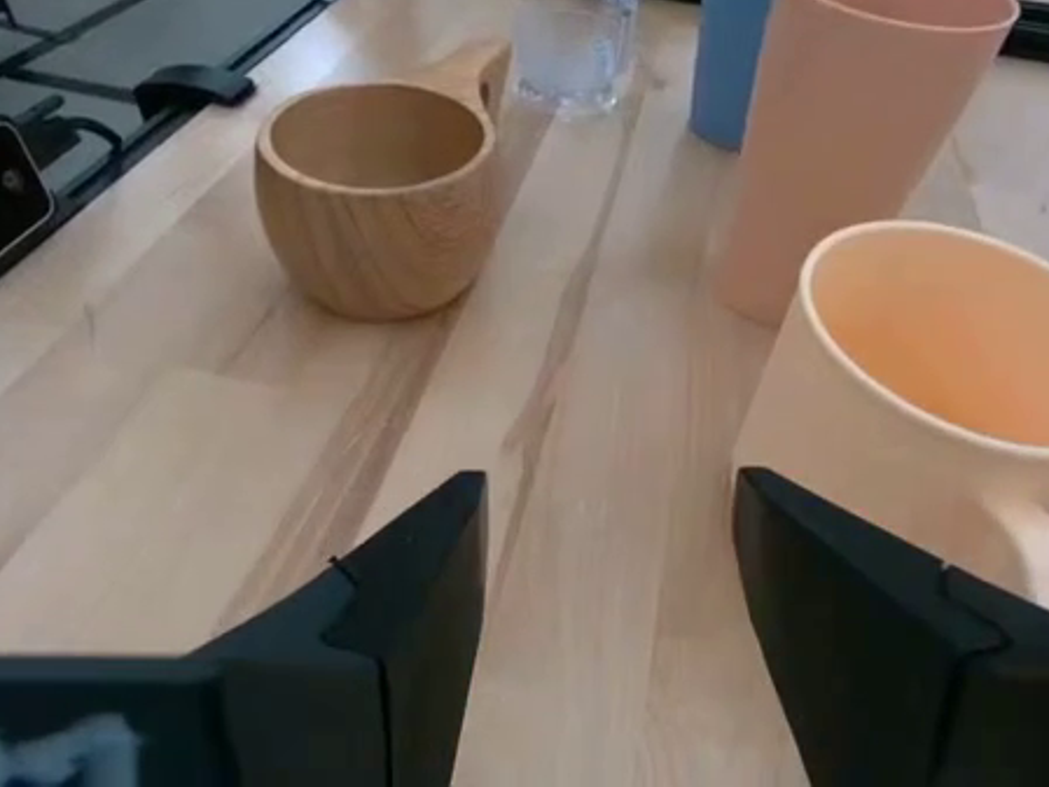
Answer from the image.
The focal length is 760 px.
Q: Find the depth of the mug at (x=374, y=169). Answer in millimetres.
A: 325 mm.
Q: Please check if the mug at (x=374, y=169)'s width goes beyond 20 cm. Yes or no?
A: No.
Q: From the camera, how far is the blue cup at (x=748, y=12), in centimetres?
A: 37.1 cm.
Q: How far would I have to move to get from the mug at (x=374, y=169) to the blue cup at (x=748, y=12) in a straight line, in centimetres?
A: 20.2 cm.
